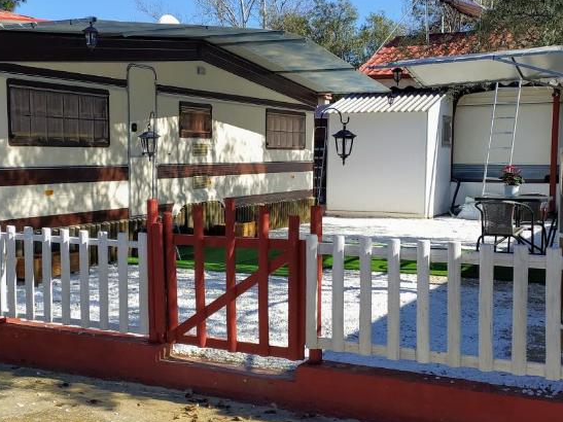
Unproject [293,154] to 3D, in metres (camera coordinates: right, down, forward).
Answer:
(0.25, -1.16, 15.71)

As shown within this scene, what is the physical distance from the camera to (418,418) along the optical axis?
4.35m

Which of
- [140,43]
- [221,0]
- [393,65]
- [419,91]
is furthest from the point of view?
[221,0]

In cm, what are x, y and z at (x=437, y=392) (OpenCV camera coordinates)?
(88, 103, 428)

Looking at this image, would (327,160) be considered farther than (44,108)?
Yes

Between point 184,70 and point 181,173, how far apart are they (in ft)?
5.19

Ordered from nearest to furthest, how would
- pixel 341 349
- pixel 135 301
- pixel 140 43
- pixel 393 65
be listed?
pixel 341 349 → pixel 135 301 → pixel 140 43 → pixel 393 65

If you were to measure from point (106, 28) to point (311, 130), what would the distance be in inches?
362

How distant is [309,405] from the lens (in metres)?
4.63

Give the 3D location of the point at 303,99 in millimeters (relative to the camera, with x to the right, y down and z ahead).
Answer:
(436, -2303, 15632)

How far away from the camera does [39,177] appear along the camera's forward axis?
8823 mm

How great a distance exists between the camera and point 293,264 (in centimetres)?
467

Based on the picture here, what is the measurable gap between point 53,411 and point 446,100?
1455 centimetres

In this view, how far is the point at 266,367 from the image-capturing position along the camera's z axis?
500 centimetres

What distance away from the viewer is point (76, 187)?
9442mm

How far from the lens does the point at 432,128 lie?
16930 millimetres

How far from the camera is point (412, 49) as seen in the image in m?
14.8

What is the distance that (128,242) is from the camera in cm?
520

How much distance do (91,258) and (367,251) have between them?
638 centimetres

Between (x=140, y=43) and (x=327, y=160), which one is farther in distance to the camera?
(x=327, y=160)

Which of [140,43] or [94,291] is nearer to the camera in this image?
[94,291]

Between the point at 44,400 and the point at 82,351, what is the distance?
1.85 ft

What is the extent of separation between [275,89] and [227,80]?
5.36 feet
